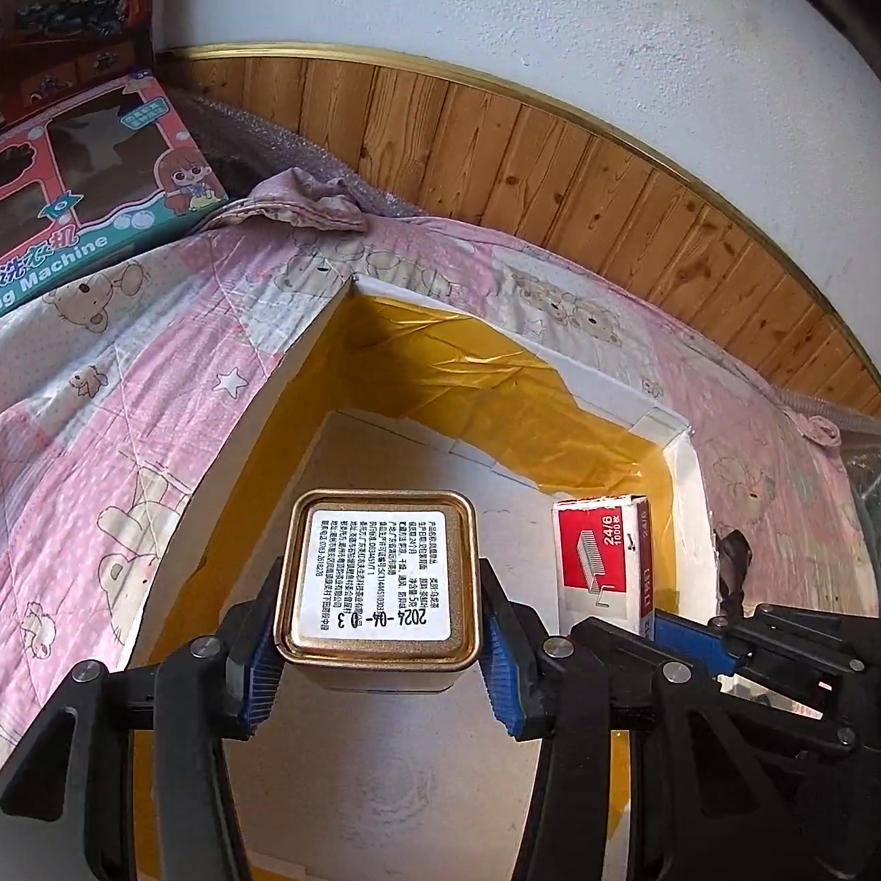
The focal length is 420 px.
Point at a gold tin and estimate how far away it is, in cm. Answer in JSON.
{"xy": [379, 582], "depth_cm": 9.5}
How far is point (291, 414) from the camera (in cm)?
20.7
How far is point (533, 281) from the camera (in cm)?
47.4
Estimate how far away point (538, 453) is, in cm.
27.3
